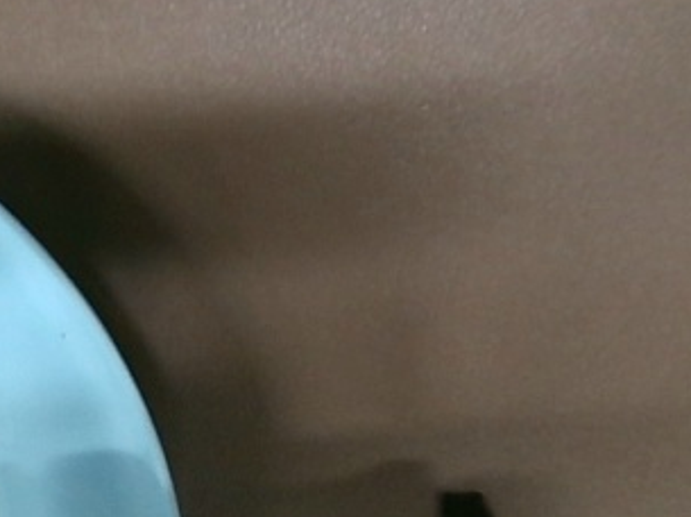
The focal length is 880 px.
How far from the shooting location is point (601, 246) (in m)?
0.166

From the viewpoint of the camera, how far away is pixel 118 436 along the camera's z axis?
6.30 inches

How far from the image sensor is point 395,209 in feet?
0.531

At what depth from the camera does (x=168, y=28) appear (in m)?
0.152

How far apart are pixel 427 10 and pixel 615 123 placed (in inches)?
1.57

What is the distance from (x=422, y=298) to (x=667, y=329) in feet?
0.152

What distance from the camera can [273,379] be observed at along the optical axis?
0.167 meters

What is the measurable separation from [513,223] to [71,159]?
8.2 centimetres

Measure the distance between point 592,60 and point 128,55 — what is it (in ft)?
0.273

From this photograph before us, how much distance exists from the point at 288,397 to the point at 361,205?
39 millimetres

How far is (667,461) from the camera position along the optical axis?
0.175 meters

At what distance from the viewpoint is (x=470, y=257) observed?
16.4cm

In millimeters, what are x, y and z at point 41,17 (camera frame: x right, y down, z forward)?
(-54, -43, 150)

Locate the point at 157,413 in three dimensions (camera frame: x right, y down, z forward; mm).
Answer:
(-36, 30, 167)

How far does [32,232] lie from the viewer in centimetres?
15.9

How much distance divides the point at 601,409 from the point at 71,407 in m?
0.099

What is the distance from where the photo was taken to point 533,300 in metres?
0.167

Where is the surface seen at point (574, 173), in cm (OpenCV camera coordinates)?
(4.1, -1.6, 16.3)
